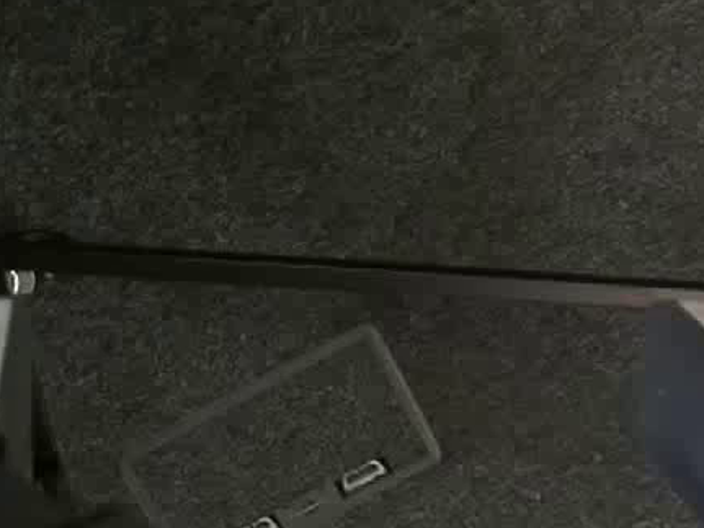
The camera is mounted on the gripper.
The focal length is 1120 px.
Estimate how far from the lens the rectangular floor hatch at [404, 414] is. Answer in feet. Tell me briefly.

Approximately 4.6 feet.

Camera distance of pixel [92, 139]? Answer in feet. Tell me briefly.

About 3.8 feet.

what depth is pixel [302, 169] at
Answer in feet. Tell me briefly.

4.1 feet from the camera.

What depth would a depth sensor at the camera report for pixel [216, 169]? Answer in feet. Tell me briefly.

Depth: 4.0 feet.

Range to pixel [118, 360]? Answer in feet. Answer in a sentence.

That's 4.1 feet.

